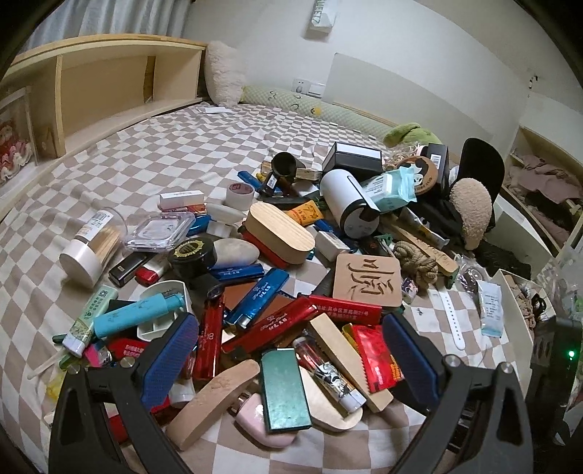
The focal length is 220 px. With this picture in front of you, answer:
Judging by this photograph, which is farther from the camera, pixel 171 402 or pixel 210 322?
pixel 210 322

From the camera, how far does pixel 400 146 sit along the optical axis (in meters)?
0.421

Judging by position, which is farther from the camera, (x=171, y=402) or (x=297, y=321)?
(x=297, y=321)

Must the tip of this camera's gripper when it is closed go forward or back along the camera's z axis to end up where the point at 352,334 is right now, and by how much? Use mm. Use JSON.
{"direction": "forward", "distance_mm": 48}

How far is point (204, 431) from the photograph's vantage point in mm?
109

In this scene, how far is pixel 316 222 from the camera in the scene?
34.1 centimetres

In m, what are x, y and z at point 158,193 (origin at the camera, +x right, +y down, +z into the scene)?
(-0.204, -0.089, 0.298)

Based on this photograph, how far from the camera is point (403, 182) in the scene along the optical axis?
0.329 meters

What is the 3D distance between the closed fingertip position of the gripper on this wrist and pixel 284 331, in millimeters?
45

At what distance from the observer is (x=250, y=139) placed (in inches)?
22.18

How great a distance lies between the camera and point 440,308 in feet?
0.836

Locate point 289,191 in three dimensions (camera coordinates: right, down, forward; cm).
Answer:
(0.1, -10.8, 40.1)

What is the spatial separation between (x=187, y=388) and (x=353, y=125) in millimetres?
1203

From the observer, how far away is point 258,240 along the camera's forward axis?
0.267 m

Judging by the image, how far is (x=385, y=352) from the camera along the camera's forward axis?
16.7cm

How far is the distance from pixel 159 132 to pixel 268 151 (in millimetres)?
308

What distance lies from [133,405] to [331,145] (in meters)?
0.772

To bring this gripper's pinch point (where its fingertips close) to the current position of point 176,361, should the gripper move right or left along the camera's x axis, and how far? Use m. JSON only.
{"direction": "left", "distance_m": 0.051}

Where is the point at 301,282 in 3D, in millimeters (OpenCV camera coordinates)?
(14, 37, 256)

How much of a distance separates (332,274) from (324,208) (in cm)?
15.8

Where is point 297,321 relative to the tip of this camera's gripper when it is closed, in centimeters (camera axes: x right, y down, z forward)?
(0.7, 2.2, 4.2)

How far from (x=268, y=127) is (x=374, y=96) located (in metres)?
0.730

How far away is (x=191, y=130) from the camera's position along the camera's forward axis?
1.702 ft

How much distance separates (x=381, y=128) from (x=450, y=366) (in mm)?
1258

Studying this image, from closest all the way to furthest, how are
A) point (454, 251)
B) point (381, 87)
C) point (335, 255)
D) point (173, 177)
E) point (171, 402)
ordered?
point (171, 402) < point (335, 255) < point (173, 177) < point (454, 251) < point (381, 87)

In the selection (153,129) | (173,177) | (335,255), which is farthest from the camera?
(153,129)

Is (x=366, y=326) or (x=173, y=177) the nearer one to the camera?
(x=366, y=326)
